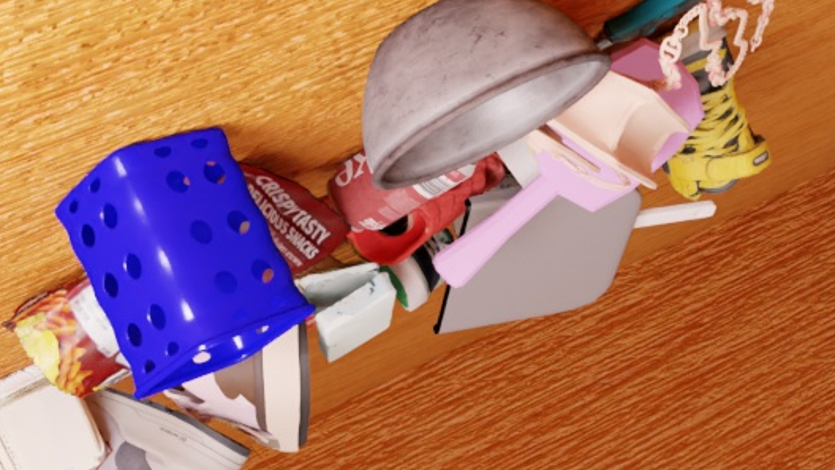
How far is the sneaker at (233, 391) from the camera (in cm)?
124.8
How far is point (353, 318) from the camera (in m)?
1.17
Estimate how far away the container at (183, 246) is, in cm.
77.5
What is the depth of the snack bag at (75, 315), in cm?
93.9
